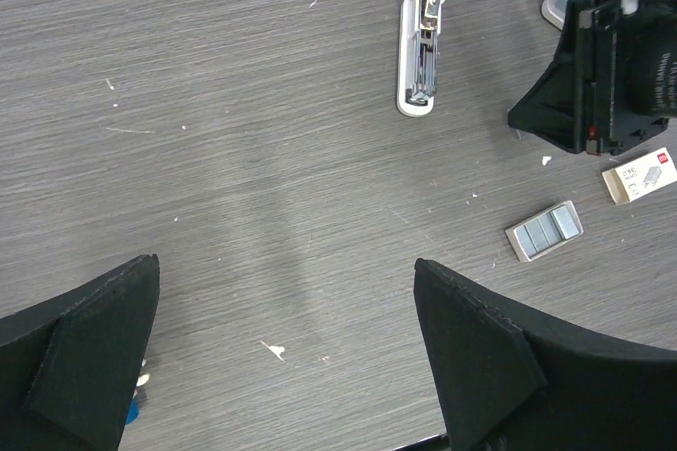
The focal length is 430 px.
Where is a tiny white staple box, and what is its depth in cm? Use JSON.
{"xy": [647, 173], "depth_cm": 36.2}
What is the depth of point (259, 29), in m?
0.355
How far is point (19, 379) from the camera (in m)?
0.073
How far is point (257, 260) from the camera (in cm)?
33.7
